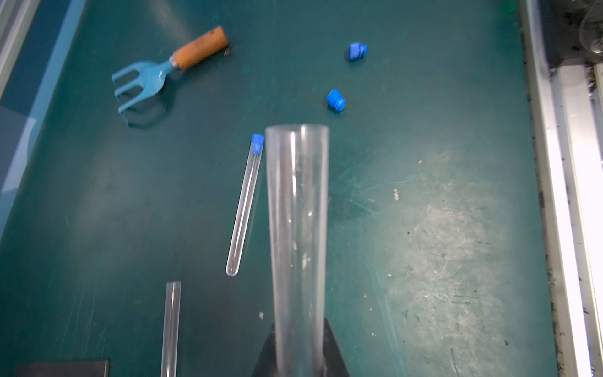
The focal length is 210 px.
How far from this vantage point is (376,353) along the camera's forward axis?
0.198 meters

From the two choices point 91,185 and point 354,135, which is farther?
point 91,185

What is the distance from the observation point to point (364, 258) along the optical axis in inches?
8.54

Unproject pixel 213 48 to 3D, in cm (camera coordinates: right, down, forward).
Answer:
(-12.0, -21.0, 30.2)

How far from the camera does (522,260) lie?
0.191 meters

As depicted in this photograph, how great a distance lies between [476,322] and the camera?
0.188 meters

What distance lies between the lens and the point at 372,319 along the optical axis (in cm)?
20.4

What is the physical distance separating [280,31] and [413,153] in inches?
9.68

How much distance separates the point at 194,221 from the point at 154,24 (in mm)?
341

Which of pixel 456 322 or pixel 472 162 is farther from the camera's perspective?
pixel 472 162

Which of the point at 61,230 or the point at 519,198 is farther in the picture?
the point at 61,230

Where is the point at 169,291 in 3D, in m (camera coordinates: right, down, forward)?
(-0.152, 0.095, 0.251)

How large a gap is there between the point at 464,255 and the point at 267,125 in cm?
25.3

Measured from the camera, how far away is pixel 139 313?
0.828ft

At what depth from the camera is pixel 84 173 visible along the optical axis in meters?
0.318

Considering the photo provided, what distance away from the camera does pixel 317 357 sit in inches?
2.57

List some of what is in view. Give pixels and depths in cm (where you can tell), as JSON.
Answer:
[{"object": "uncapped test tube", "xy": [298, 228]}, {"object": "mat", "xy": [424, 228], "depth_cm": 21.2}]

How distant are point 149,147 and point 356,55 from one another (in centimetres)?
30.5
